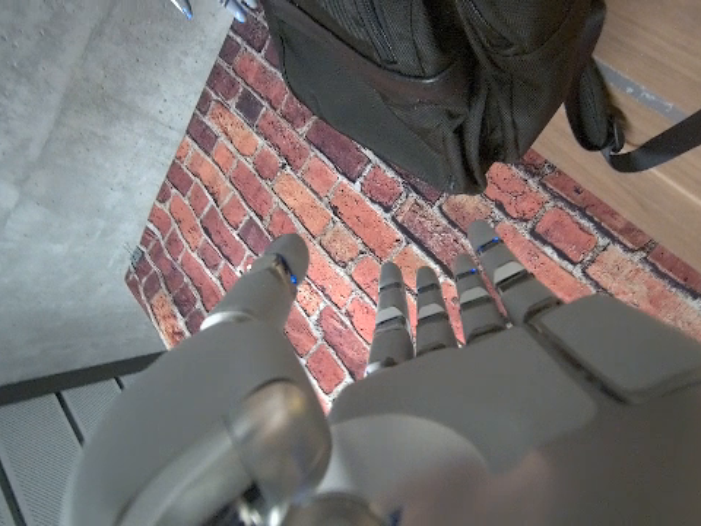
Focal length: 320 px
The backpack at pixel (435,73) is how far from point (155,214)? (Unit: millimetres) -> 1052
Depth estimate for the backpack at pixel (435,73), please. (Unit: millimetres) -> 211
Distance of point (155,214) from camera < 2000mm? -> yep
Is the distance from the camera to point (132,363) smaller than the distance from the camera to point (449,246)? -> nope
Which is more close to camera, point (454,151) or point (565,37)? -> point (565,37)
